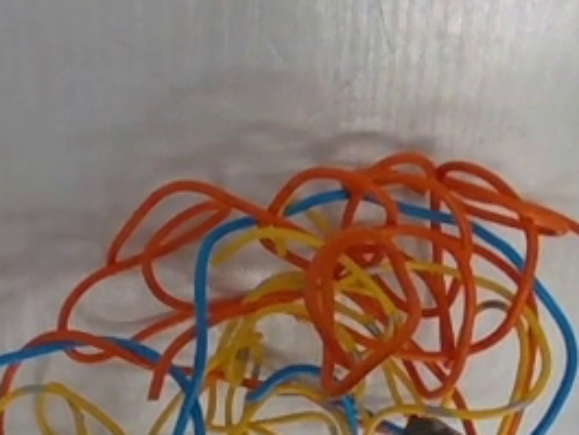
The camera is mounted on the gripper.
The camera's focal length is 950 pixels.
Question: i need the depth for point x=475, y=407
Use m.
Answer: 0.208 m, roughly.

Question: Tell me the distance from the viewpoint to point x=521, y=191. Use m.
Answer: Its depth is about 0.192 m.

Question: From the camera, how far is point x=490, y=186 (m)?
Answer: Maybe 0.190 m.

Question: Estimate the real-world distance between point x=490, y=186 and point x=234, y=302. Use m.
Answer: Roughly 0.053 m in a straight line.

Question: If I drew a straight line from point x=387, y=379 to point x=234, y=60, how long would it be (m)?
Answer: Just about 0.070 m.

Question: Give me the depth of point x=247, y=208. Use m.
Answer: Close to 0.181 m.

